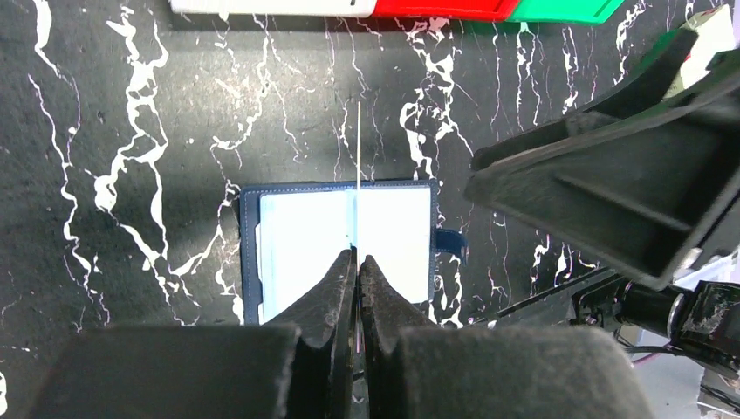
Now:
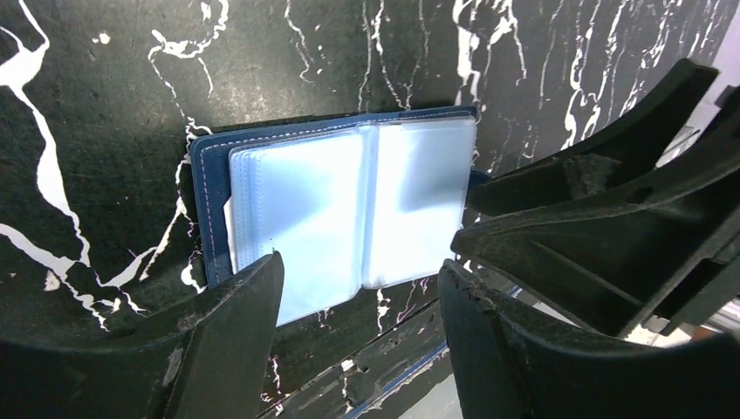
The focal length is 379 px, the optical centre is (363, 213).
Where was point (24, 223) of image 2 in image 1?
[141, 228]
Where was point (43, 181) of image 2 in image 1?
[153, 207]
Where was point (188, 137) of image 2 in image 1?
[226, 190]
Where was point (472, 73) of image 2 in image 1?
[424, 159]
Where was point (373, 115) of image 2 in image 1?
[350, 183]
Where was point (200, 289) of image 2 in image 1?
[226, 287]
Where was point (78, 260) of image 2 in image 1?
[161, 254]
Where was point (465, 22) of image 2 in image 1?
[411, 126]
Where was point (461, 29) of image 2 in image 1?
[408, 130]
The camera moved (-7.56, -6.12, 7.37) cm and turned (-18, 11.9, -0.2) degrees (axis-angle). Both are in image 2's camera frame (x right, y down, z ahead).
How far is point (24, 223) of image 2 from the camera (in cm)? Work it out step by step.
Same point in image 1: (141, 228)
Lens distortion: small
Corrected for the turn = (141, 228) rotated by (18, -11.9, 0.2) degrees = (5, 97)
Disparity in y = 97 - 223 = -126 px
Pixels from centre = 97 - 213 = -116 px
Depth = (focal length · move down - pixels from centre · move ahead) / disparity = (379 · (-6.12) - (-116) · 7.37) / (-126) = (-2319.48 - (-854.92)) / (-126) = -1464.56 / (-126) = 11.6 cm
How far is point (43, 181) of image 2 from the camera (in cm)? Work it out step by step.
Same point in image 1: (153, 207)
Lens distortion: small
Corrected for the turn = (153, 207) rotated by (18, -11.9, 0.2) degrees = (16, 70)
Disparity in y = 70 - 181 = -111 px
Pixels from centre = 70 - 213 = -143 px
Depth = (focal length · move down - pixels from centre · move ahead) / disparity = (379 · (-6.12) - (-143) · 7.37) / (-111) = (-2319.48 - (-1053.91)) / (-111) = -1265.57 / (-111) = 11.4 cm
